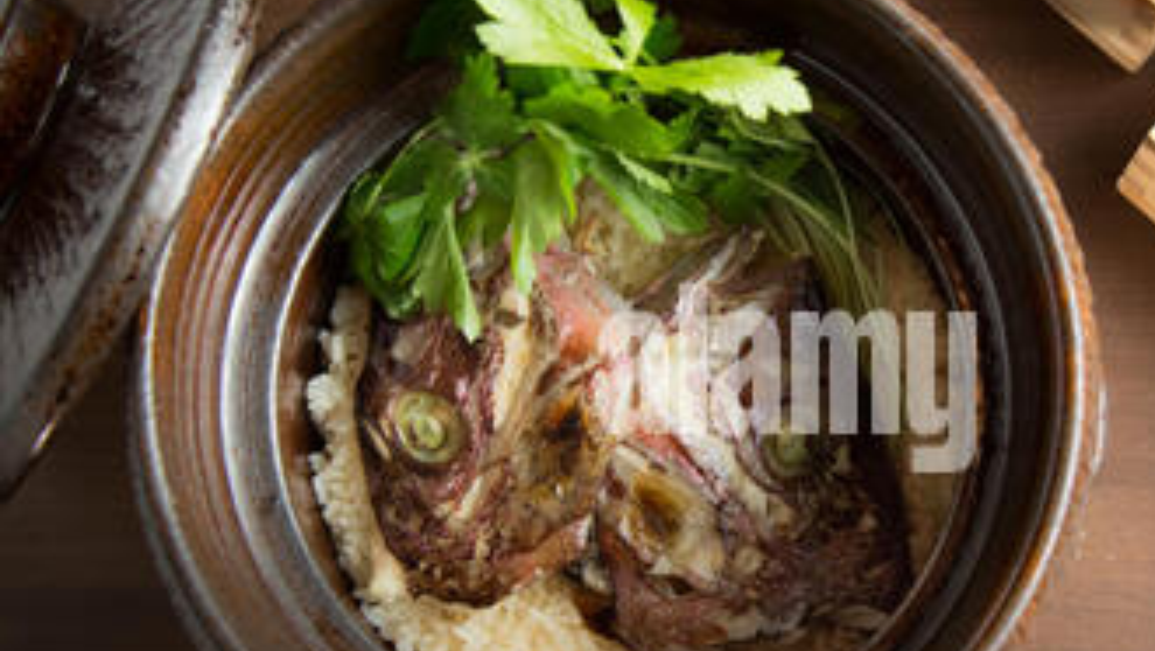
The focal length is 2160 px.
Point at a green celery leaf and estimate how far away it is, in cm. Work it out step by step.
Pixel: (729, 82)
Edges: (631, 71), (806, 92)
Apparent span = √((806 − 631)² + (92 − 71)²) = 176 px
True span ≈ 4.2 cm
Depth = focal length × true span / apparent span = 2160 × 4.2 / 176 = 51.5 cm
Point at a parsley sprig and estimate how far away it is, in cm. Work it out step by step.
Pixel: (586, 124)
Edges: (369, 173), (824, 152)
Apparent span = √((824 − 369)² + (173 − 152)²) = 455 px
True span ≈ 11.3 cm
Depth = focal length × true span / apparent span = 2160 × 11.3 / 455 = 53.6 cm
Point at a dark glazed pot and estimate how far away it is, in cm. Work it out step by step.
Pixel: (267, 432)
Edges: (155, 551), (1079, 264)
Apparent span = √((1079 − 155)² + (551 − 264)²) = 968 px
True span ≈ 23.5 cm
Depth = focal length × true span / apparent span = 2160 × 23.5 / 968 = 52.4 cm
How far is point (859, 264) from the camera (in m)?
0.560
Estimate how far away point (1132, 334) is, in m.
0.604
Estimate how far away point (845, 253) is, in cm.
56.3
